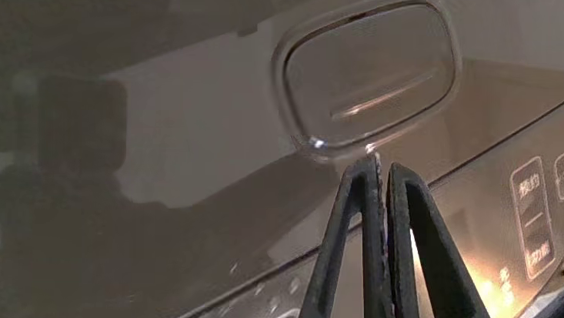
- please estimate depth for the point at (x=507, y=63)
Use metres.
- Approx. 0.181 m.
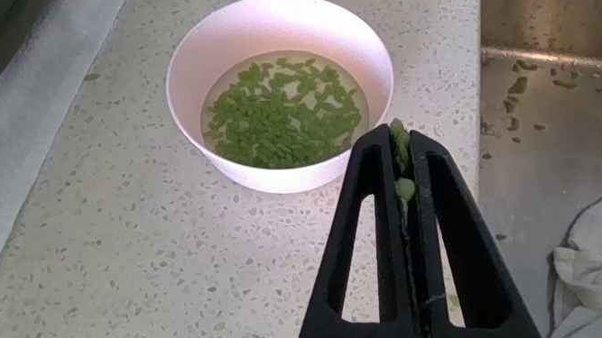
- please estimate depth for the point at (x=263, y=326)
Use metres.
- Approx. 0.292 m.
